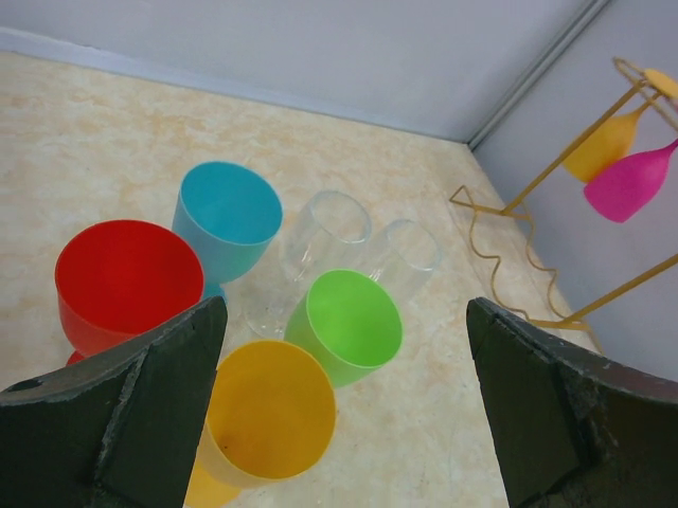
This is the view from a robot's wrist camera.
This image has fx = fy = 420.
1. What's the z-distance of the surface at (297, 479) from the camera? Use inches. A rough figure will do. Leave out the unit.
15
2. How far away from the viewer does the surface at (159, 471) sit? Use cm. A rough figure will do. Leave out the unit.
10
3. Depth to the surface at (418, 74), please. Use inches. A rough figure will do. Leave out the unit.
32
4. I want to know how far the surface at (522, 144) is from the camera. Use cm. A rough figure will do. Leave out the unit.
93
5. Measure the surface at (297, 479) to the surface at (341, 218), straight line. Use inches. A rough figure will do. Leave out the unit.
10
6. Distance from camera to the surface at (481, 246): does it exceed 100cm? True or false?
False
